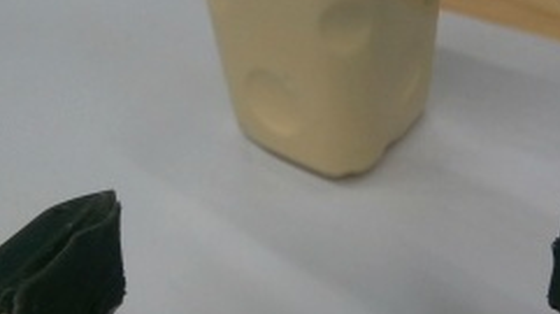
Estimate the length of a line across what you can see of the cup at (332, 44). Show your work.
True size ≈ 9.6 cm
Endpoints: (217, 44), (433, 44)
Size in pixels = 433 - 217 = 216 px
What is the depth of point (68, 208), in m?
0.081
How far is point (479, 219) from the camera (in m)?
0.219
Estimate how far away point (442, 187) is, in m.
0.233
